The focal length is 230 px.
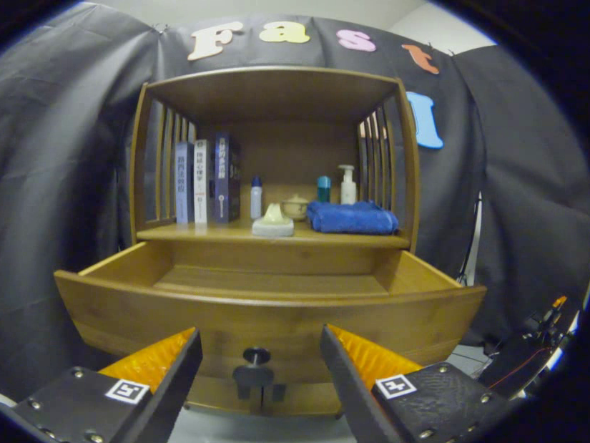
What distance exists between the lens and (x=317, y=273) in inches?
21.59

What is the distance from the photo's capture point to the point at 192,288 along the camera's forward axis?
1.381ft

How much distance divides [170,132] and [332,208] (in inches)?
18.68

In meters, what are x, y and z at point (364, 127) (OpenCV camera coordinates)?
(0.231, -0.349, 0.675)

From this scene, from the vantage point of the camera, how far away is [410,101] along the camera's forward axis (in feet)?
2.704

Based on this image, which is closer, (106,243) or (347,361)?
(347,361)

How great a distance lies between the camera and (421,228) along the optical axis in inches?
34.64

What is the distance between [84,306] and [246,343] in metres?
0.219

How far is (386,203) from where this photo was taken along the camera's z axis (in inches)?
22.12

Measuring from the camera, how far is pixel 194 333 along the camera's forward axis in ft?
0.405

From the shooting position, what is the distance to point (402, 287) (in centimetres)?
39.2

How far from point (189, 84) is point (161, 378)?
599 millimetres

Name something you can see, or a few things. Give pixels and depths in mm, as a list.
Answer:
- folded blue towel (352, 217): 466 mm
- countertop (227, 232): 440 mm
- drawer (267, 313): 188 mm
- cabinet (270, 91): 512 mm

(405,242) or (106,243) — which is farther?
(106,243)

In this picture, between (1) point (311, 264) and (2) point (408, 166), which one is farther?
(1) point (311, 264)

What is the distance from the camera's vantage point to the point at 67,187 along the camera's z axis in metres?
0.410

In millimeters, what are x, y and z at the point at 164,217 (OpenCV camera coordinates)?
(-332, -17, 535)

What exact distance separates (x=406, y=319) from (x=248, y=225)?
1.410ft
